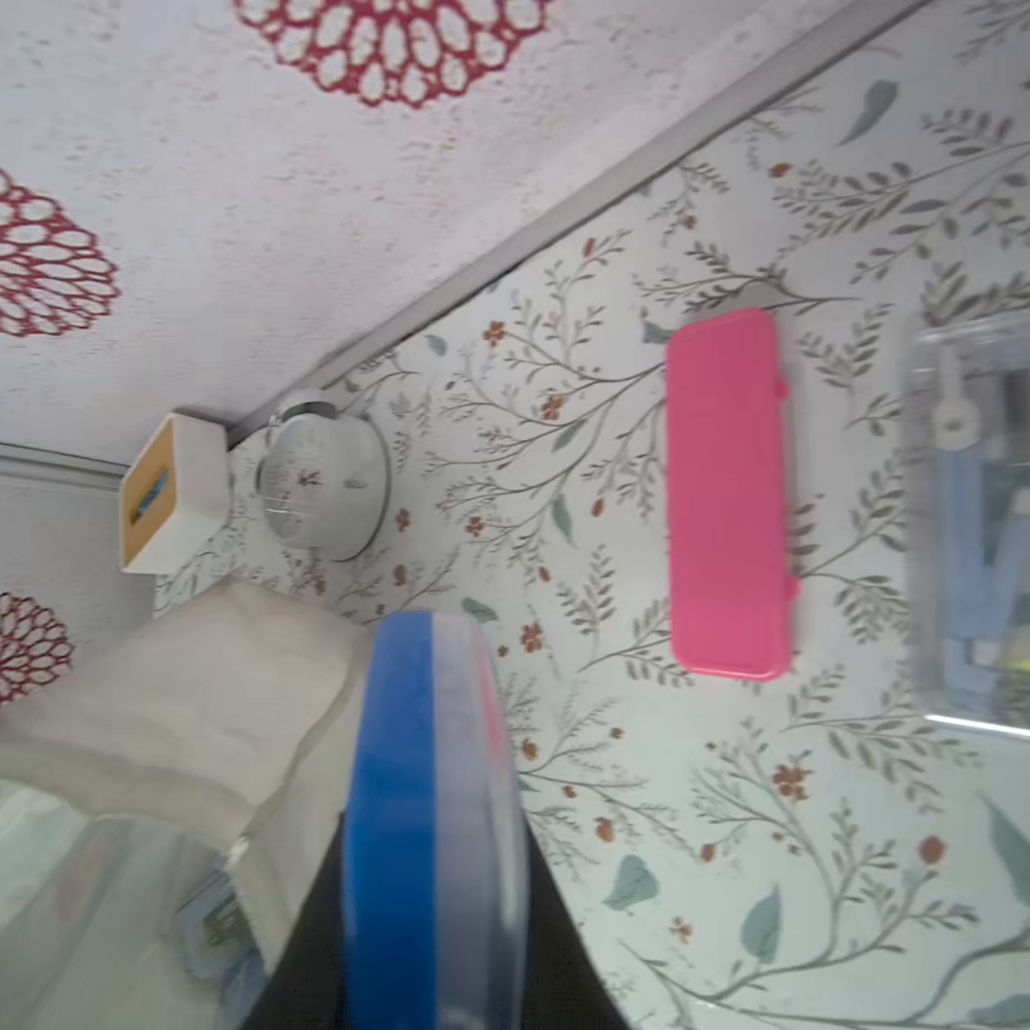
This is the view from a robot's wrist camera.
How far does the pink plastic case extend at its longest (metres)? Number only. 0.161
